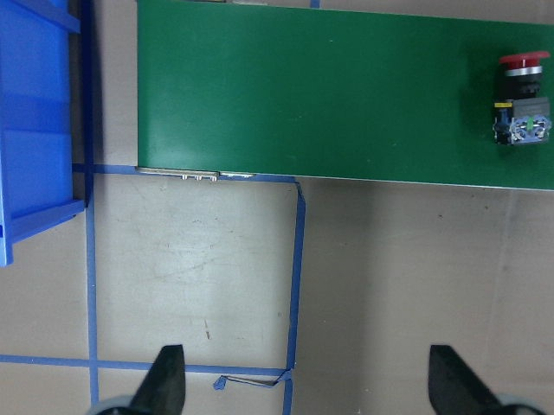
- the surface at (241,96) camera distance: 37.1 cm
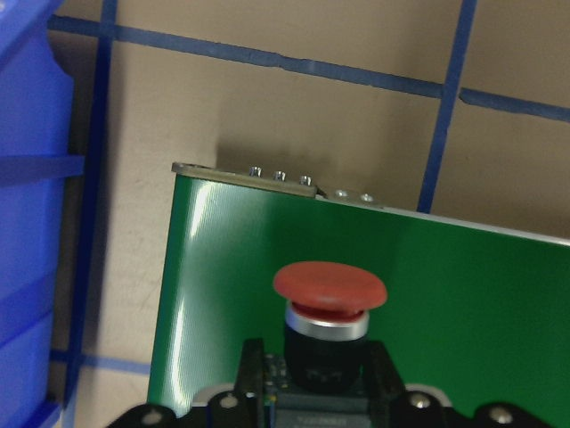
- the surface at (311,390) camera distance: 13.1 cm
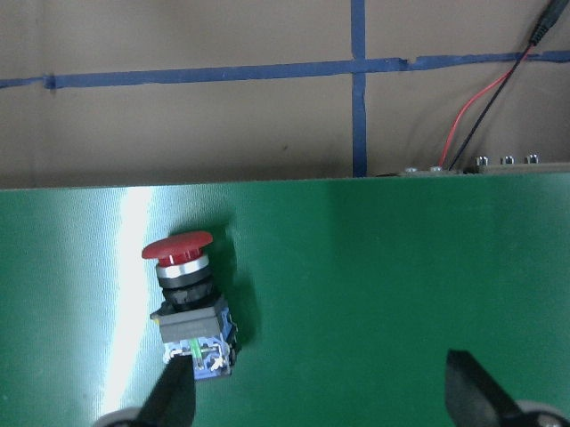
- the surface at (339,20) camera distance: 30.4 cm
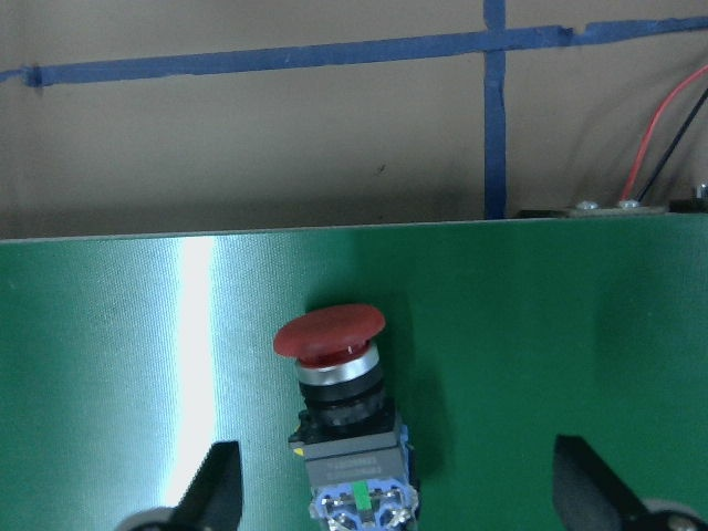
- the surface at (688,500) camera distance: 18.9 cm
